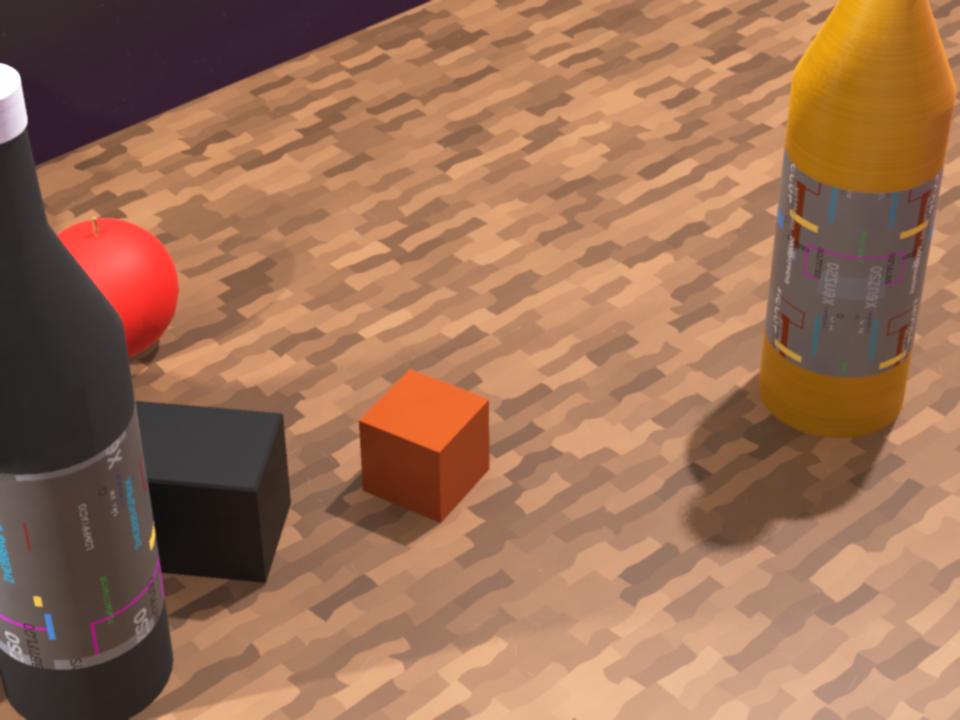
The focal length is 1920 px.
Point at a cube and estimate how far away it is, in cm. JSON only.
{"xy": [424, 445], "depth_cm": 91.4}
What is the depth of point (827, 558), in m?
0.918
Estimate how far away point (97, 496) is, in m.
0.763
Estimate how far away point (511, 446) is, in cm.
98.3
